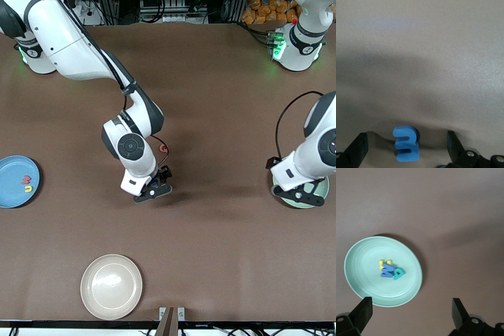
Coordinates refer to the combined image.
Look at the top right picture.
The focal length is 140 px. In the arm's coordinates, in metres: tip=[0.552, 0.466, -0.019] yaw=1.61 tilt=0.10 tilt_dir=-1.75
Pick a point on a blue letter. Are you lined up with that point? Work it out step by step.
Blue letter: pixel (406, 144)
Where the gripper would land: (407, 133)
Error right in the picture ≈ 0.002 m
Error up in the picture ≈ -0.001 m
Picture right, in the arm's axes = (cos(yaw), sin(yaw)) = (cos(1.61), sin(1.61)) = (-0.039, 0.999)
Picture up, in the arm's axes = (-sin(yaw), cos(yaw)) = (-0.999, -0.039)
Move = error right * picture right + error up * picture up = 0.002 * (-0.039, 0.999) + (-0.001) * (-0.999, -0.039) = (0.001, 0.002) m
Goal = tip + move = (0.552, 0.466) + (0.001, 0.002) = (0.553, 0.468) m
Distance to move = sqrt(0.001^2 + 0.002^2) = 0.002 m
Lined up (within 0.02 m)? 0.002 < 0.02, so yes
